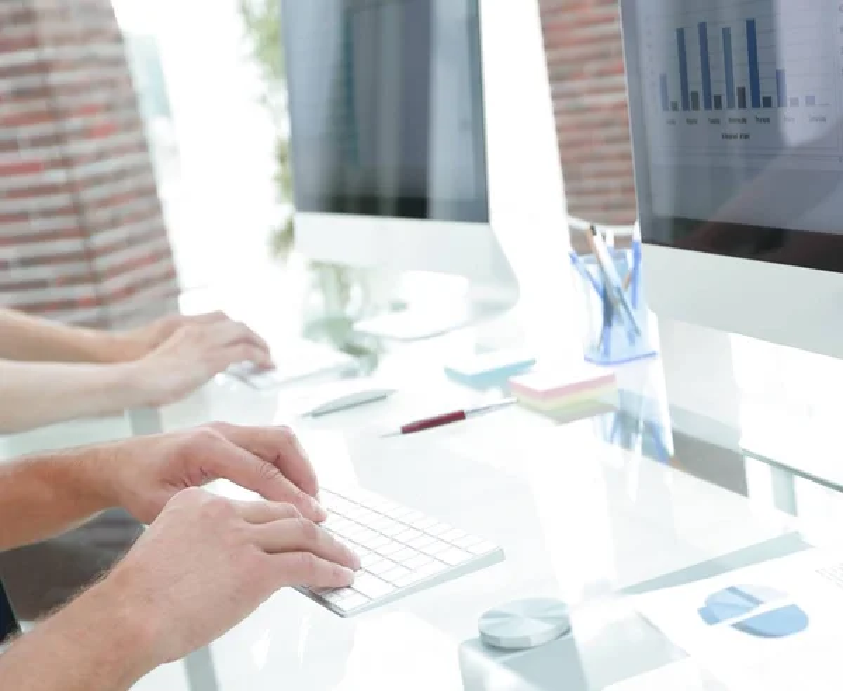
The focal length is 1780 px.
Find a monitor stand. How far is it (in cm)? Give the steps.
Location: (440, 309)
Edges: (354, 330), (517, 291)
Apparent size = √((517 − 354)² + (330 − 291)²) = 168 px
Actual size ≈ 21.4 cm
Depth = focal length × actual size / apparent size = 1780 × 21.4 / 168 = 226.7 cm
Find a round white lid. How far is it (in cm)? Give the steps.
Location: (524, 624)
Edges: (479, 631), (569, 617)
Apparent size = √((569 − 479)² + (631 − 617)²) = 91 px
Actual size ≈ 6.6 cm
Depth = focal length × actual size / apparent size = 1780 × 6.6 / 91 = 129.1 cm
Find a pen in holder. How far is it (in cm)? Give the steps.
Location: (613, 305)
Edges: (599, 236), (621, 363)
Apparent size = √((621 − 599)² + (363 − 236)²) = 129 px
Actual size ≈ 13.3 cm
Depth = focal length × actual size / apparent size = 1780 × 13.3 / 129 = 183.5 cm
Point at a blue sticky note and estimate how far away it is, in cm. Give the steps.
Location: (489, 368)
Edges: (446, 374), (534, 361)
Apparent size = √((534 − 446)² + (374 − 361)²) = 89 px
Actual size ≈ 9.6 cm
Depth = focal length × actual size / apparent size = 1780 × 9.6 / 89 = 192.0 cm
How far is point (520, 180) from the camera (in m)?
2.088
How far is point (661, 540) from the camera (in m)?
1.413
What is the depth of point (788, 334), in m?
1.463
